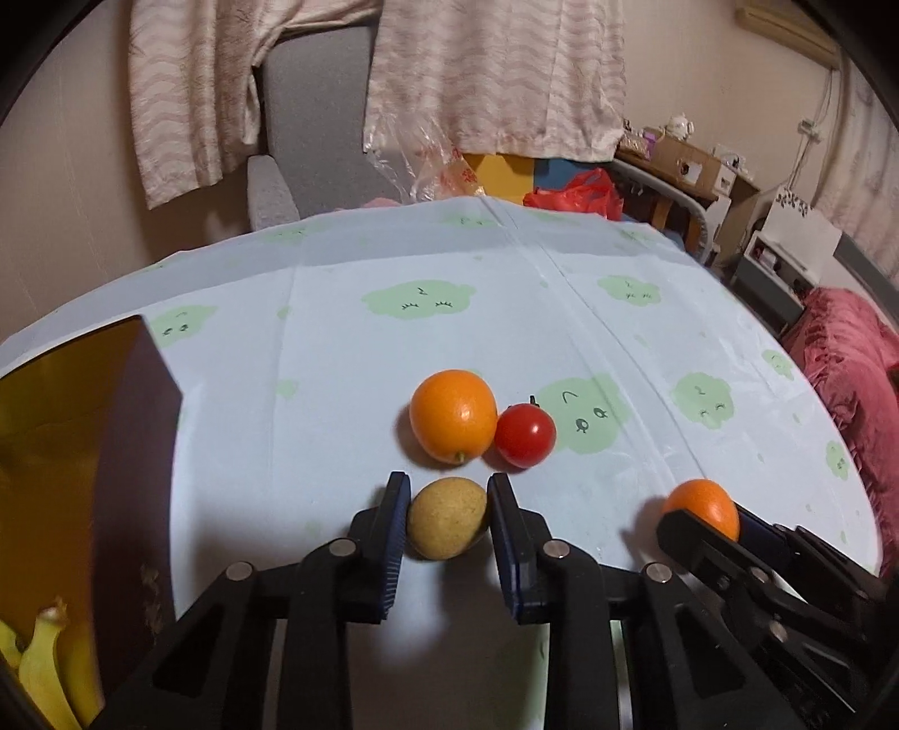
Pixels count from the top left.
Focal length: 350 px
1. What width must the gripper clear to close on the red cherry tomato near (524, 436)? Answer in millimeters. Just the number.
26
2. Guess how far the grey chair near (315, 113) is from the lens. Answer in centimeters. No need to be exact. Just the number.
56
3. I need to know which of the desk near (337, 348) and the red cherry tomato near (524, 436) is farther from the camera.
desk
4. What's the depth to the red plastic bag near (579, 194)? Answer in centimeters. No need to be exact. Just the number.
66
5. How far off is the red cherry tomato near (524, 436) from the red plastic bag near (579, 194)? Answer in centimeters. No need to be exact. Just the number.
77
